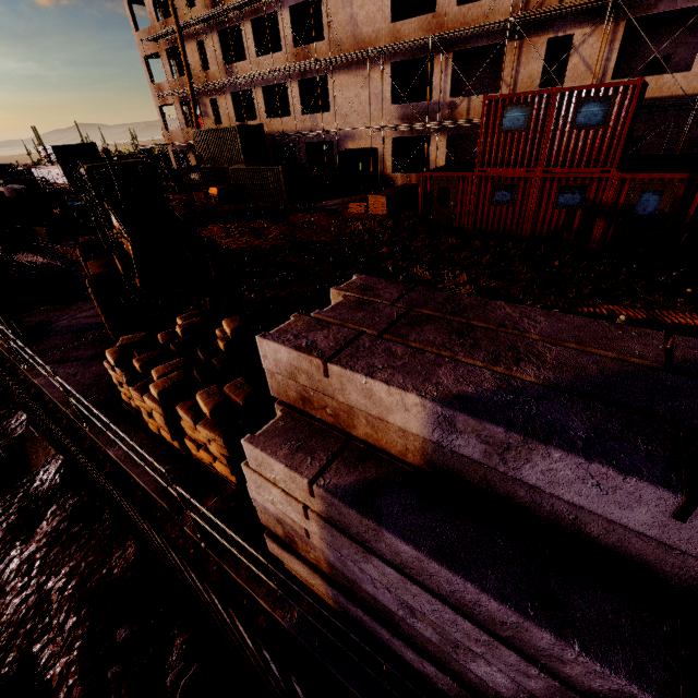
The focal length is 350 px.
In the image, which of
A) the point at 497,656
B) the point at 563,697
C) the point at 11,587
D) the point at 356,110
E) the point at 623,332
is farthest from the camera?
the point at 356,110

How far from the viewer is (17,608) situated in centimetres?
1031

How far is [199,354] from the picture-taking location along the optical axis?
6.87 meters

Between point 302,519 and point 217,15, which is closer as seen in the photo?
point 302,519

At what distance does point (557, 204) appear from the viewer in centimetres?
1353

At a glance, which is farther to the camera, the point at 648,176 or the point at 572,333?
the point at 648,176

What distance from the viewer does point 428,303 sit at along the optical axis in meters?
3.71

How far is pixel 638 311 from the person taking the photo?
920 centimetres

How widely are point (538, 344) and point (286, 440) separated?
2367 mm

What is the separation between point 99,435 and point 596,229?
1666 centimetres

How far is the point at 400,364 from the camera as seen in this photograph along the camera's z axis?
9.26 ft

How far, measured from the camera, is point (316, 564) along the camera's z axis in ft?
12.1

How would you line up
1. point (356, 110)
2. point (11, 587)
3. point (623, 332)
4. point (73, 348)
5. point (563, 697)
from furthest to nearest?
point (356, 110) > point (11, 587) > point (73, 348) > point (623, 332) > point (563, 697)

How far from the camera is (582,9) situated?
15.9 metres

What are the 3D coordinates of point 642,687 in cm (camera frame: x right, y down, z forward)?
(144, 166, 171)

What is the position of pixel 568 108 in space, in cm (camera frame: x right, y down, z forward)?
(760, -832, 1207)

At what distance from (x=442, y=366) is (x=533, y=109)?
1454cm

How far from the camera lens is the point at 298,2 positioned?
23344 millimetres

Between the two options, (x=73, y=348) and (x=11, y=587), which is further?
(x=11, y=587)

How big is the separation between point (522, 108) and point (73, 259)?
21113mm

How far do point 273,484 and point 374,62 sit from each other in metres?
27.2

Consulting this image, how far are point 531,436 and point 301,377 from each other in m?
1.94

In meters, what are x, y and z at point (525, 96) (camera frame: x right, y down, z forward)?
(6.36, -9.12, 12.60)
